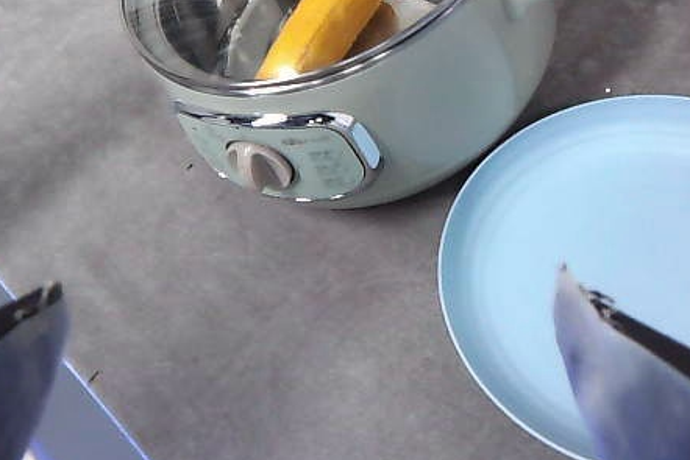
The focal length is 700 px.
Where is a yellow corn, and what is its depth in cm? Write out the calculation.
Position in the image: (341, 0)
Endpoints: (296, 8), (352, 42)
Apparent span = sqrt((352 - 296)^2 + (42 - 8)^2) = 66 px
Physical span: about 4.0 cm
Depth = focal length * physical span / apparent span = 700 * 4.0 / 66 = 42.4 cm
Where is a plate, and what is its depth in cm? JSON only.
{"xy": [667, 198], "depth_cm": 37.3}
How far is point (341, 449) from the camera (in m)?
0.37
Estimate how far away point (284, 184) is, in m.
0.38
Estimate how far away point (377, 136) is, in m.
0.36
